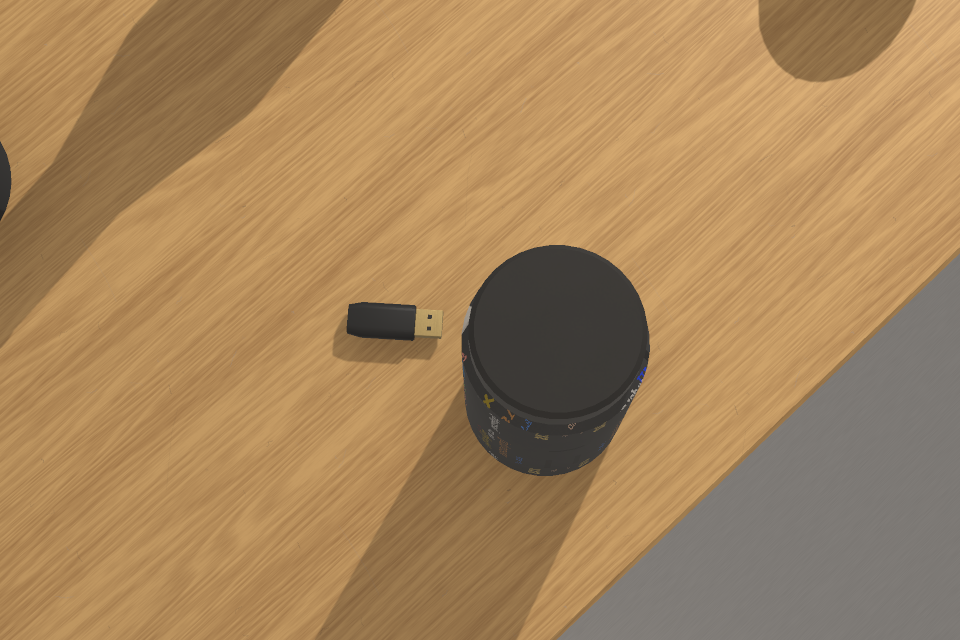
Kindly provide the distance between the spot at (x=389, y=307) and the jar near (x=552, y=358). Round it.
Answer: About 15cm.
is the jar near (x=552, y=358) more distant from the lens than the USB stick near (x=393, y=321)
Answer: No.
Estimate depth: the spot at (x=949, y=361). Round it.
Answer: About 142cm.
I need to know which of the spot at (x=833, y=396) and the spot at (x=357, y=332) is farther from the camera.
Answer: The spot at (x=833, y=396).
Is the spot at (x=595, y=369) more than 90cm from where the picture was taken?
Answer: No.
Could you check if the spot at (x=389, y=307) is closer to the camera than 100cm?
Answer: Yes.
